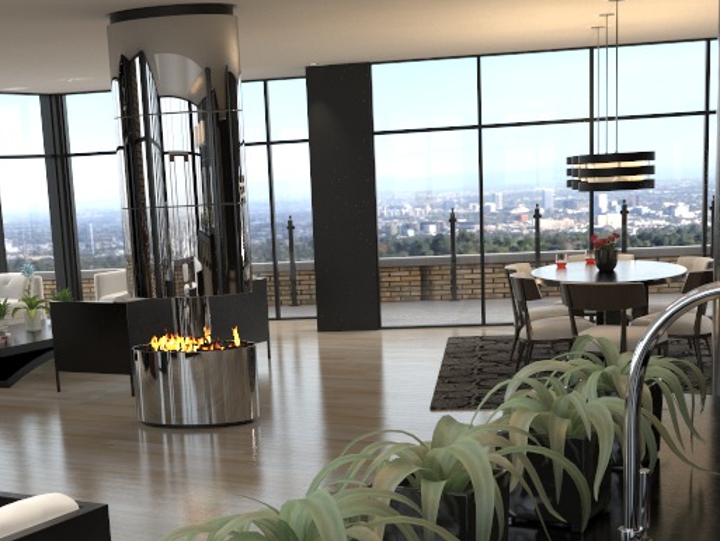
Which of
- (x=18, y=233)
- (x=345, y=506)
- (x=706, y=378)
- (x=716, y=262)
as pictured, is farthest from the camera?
(x=18, y=233)

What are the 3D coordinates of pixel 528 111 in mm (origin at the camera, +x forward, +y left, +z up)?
(12986, -1683, 1567)

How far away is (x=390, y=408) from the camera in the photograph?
8.76 metres

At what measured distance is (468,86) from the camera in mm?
13039

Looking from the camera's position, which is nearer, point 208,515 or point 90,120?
point 208,515

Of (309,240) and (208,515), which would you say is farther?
(309,240)

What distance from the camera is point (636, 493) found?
1.55 meters

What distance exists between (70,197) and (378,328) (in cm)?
423

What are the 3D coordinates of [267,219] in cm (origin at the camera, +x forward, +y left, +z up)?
(1459, 108, 58)

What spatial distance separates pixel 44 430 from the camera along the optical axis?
8.45 metres

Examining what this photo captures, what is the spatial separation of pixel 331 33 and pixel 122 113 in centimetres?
251

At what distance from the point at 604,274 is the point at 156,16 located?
3.97m

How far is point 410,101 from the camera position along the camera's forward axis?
13.1 meters

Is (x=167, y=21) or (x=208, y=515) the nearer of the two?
(x=208, y=515)

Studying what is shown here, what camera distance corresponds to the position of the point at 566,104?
12.9 meters

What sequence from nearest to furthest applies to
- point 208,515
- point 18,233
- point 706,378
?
1. point 208,515
2. point 706,378
3. point 18,233

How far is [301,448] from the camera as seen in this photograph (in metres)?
7.53

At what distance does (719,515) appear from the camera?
6.52 feet

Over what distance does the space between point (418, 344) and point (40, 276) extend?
199 inches

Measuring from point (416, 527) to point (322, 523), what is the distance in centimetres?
41

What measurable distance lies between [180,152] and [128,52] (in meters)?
0.72

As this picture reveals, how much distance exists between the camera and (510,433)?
6.28ft

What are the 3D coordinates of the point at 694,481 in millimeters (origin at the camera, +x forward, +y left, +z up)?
(2204, -590, -373)
